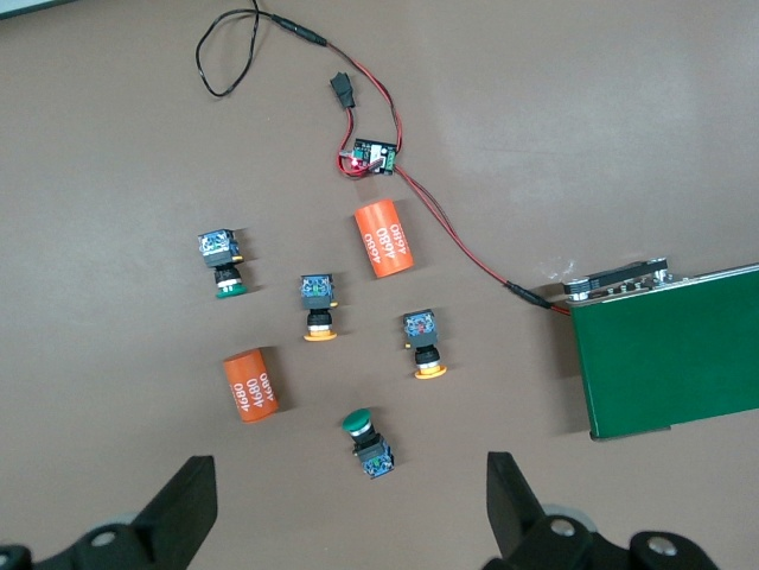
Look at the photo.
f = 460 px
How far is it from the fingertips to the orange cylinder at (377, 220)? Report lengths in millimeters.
~372 mm
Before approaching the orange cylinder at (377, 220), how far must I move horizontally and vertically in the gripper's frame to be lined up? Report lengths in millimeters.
right: 4 mm, then up: 109 mm
